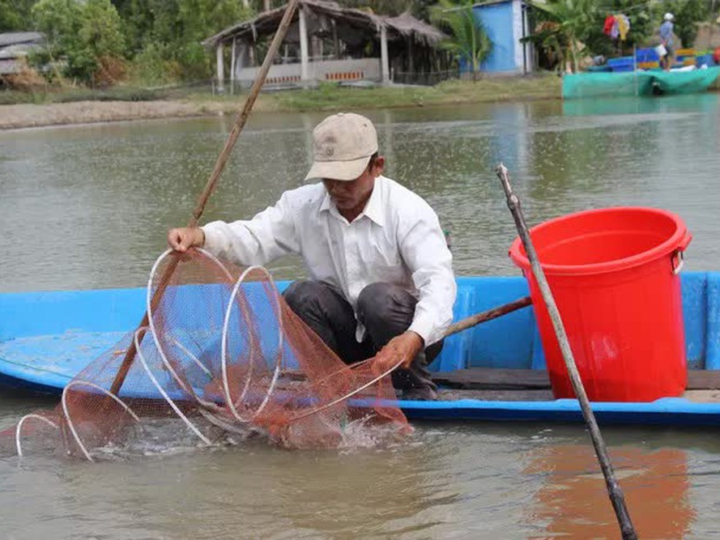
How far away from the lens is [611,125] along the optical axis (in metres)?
18.9

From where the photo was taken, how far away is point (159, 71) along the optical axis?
3788cm

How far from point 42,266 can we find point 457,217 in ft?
12.3

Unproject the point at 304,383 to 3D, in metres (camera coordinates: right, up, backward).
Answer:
(-0.21, -0.43, -4.15)

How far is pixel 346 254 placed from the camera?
4.25 metres

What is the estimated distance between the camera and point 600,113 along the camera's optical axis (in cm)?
2188

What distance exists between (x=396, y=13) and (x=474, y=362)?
1318 inches

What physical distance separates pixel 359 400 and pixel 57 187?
11.5 m

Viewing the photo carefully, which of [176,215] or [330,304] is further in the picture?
[176,215]

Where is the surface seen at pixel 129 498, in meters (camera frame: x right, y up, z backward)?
(-0.85, -0.85, -4.00)

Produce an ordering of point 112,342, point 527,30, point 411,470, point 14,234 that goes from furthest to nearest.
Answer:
point 527,30
point 14,234
point 112,342
point 411,470

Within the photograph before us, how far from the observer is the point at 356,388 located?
402 centimetres

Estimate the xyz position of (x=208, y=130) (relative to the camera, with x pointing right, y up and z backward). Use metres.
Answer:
(-3.39, 3.12, -24.25)

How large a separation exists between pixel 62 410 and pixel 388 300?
137cm

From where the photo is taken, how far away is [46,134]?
84.9ft

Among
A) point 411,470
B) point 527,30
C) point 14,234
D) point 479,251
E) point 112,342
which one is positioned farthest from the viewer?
point 527,30

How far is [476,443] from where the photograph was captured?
430 cm

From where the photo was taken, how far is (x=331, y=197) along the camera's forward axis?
4.16 m

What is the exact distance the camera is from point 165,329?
4.22 m

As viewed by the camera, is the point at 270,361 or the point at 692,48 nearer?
the point at 270,361

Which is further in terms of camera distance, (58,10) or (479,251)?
(58,10)

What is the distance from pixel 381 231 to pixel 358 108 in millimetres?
25345

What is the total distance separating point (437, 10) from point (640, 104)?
10.7m
